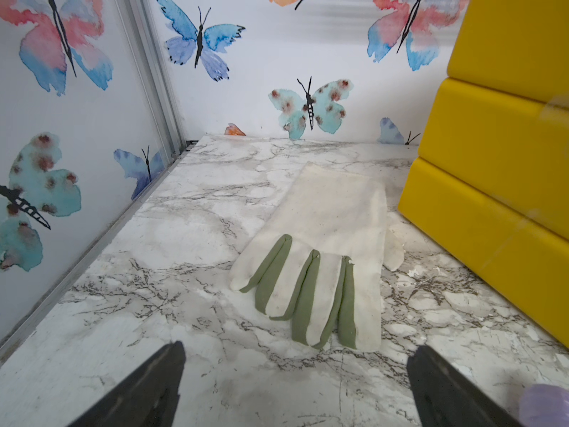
What lateral offset separates the purple roll located at (560, 407) from the gripper's fingertips? [centimeters] Answer: 15.9 centimetres right.
Robot, how far forward along the gripper's pointing direction is the drawer located at (526, 207) from your fingertips? [centimeters] Answer: ~11.7 centimetres.
need to line up on the drawer located at (526, 207), how much each way
[centimeters] Answer: 19.1 centimetres right, 0.7 centimetres up.
How far forward is the purple roll located at (560, 407), measured from the fingertips along where the gripper points? [centimeters] Answer: ~1.7 centimetres.
In the camera on the hand, the purple roll located at (560, 407) is how much up or down from the gripper center line? [centimeters] Answer: 7.1 centimetres down.
